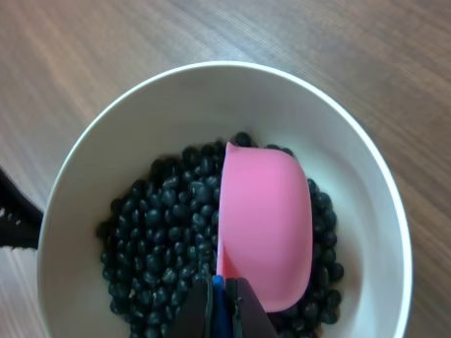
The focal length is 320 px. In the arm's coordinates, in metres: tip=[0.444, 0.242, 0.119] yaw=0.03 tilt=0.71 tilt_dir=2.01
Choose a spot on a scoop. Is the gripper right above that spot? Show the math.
Scoop: pixel (266, 227)
Going straight down, the gripper lands at: (222, 293)
Offset right in the picture ~ 0.008 m
Offset up in the picture ~ 0.021 m
Picture right, in the arm's axes = (cos(yaw), sin(yaw)) = (cos(0.03), sin(0.03)) = (1.000, 0.030)
Picture up, in the arm's axes = (-sin(yaw), cos(yaw)) = (-0.030, 1.000)
Move = offset right * picture right + offset up * picture up = 0.008 * (1.000, 0.030) + 0.021 * (-0.030, 1.000) = (0.007, 0.021) m
Target = tip + move = (0.444, 0.242) + (0.007, 0.021) = (0.451, 0.263) m
Distance to move = sqrt(0.007**2 + 0.021**2) = 0.022 m
Lined up (within 0.02 m)? 0.022 >= 0.02, so no
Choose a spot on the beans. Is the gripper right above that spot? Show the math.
Beans: pixel (157, 257)
Going straight down, the gripper lands at: (222, 293)
Offset right in the picture ~ -0.061 m
Offset up in the picture ~ 0.007 m
Picture right, in the arm's axes = (cos(yaw), sin(yaw)) = (cos(0.03), sin(0.03)) = (1.000, 0.030)
Picture up, in the arm's axes = (-sin(yaw), cos(yaw)) = (-0.030, 1.000)
Move = offset right * picture right + offset up * picture up = -0.061 * (1.000, 0.030) + 0.007 * (-0.030, 1.000) = (-0.061, 0.005) m
Target = tip + move = (0.444, 0.242) + (-0.061, 0.005) = (0.383, 0.247) m
Distance to move = sqrt((-0.061)**2 + 0.005**2) = 0.061 m
Lined up (within 0.02 m)? 0.061 >= 0.02, so no
